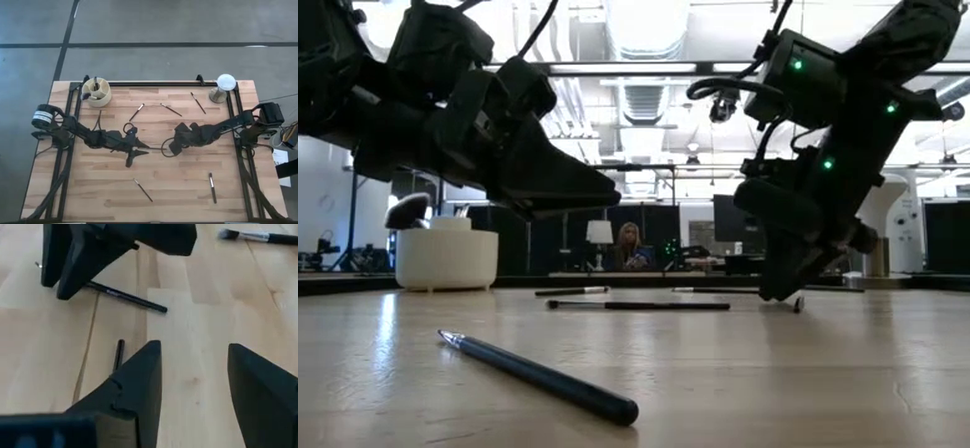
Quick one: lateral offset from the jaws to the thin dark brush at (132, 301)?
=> Left: 0.046 meters
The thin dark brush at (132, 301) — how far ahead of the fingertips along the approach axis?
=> Roughly 0.161 meters
